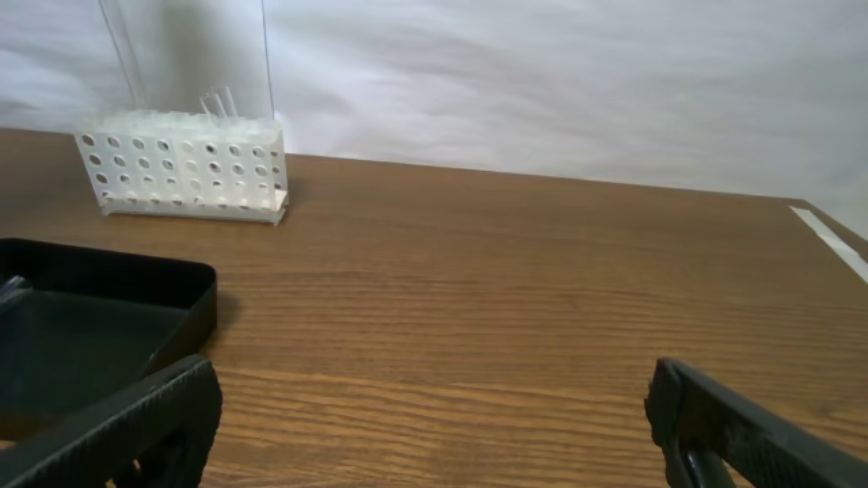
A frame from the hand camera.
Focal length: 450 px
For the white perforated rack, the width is 0.105 m.
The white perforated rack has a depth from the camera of 0.432 m.
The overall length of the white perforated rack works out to 0.191 m.
